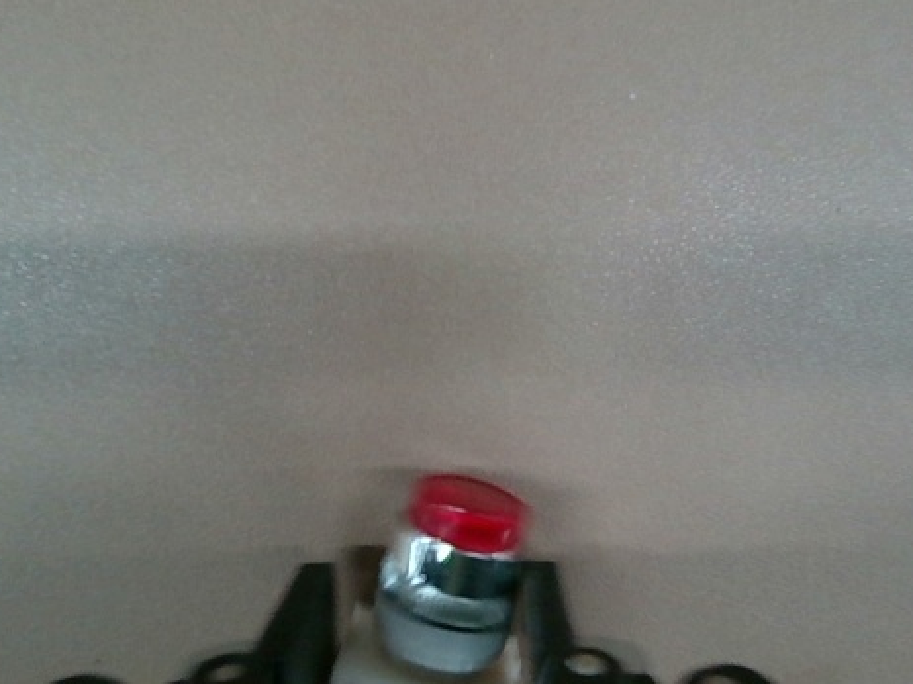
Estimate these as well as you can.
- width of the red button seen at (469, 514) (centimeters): 2
